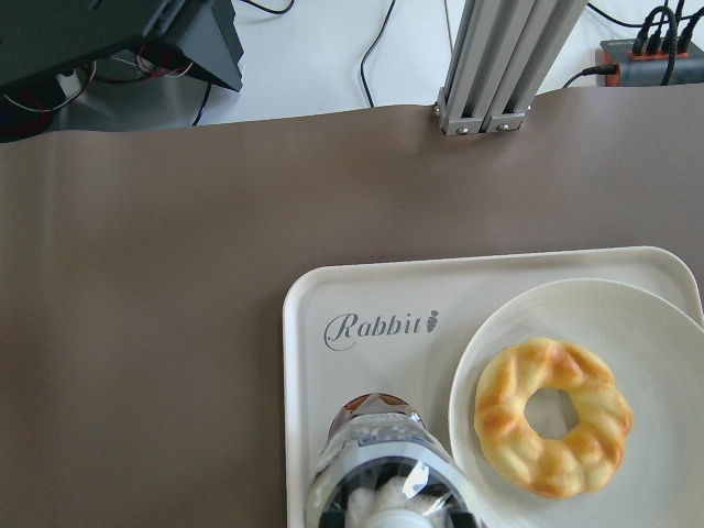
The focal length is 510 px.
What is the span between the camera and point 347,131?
0.422m

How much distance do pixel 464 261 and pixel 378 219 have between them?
0.074m

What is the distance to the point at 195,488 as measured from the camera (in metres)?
0.362

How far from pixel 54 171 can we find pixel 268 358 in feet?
0.790

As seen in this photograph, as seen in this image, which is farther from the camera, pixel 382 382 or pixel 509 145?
pixel 509 145

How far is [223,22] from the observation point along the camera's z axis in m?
0.488

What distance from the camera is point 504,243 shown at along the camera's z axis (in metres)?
0.394

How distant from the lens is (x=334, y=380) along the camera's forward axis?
37.5 cm

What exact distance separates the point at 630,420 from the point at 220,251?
318 mm

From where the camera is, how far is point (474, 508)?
0.647 feet

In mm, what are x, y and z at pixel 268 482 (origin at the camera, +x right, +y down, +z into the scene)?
(-60, 156, 361)

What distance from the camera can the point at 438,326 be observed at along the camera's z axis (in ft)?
1.249

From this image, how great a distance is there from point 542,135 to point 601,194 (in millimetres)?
65

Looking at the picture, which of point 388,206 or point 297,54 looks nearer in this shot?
point 388,206

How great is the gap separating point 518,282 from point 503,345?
0.053 meters

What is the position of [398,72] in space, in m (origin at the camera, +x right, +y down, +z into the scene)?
(0.049, -0.206, 0.550)

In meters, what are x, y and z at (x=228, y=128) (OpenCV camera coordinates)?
(-0.105, -0.113, 0.428)

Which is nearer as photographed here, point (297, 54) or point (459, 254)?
point (459, 254)

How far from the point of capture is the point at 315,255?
15.70 inches

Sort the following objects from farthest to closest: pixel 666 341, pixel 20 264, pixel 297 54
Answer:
pixel 297 54, pixel 20 264, pixel 666 341

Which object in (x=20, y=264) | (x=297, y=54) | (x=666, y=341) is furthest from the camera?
(x=297, y=54)

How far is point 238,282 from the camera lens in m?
0.396

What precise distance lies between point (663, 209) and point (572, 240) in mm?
77
